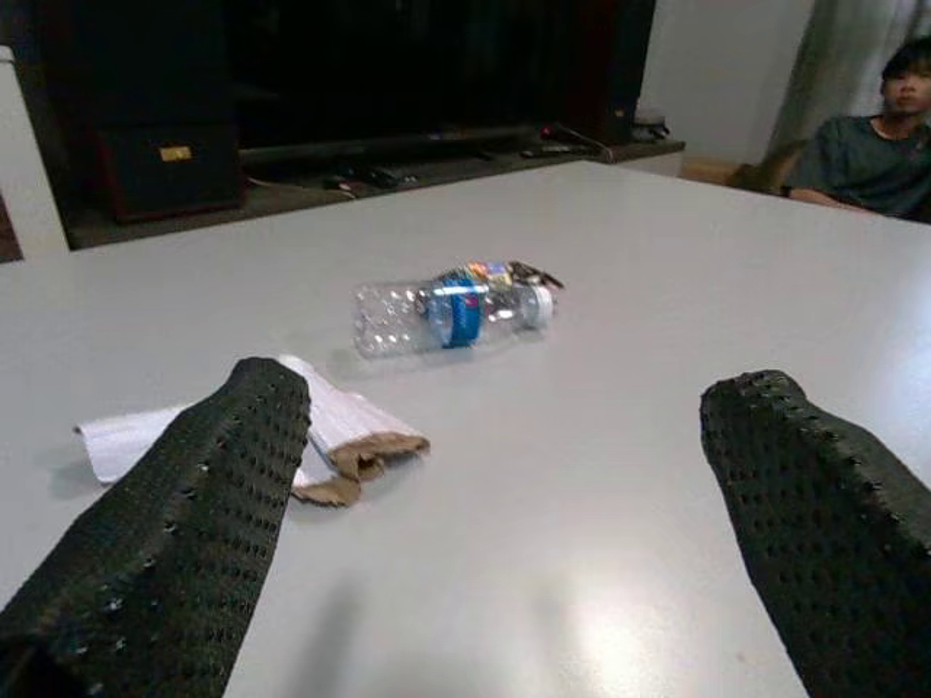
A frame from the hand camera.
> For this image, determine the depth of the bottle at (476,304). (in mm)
~394 millimetres
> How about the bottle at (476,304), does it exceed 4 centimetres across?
yep
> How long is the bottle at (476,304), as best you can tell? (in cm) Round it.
~14 centimetres
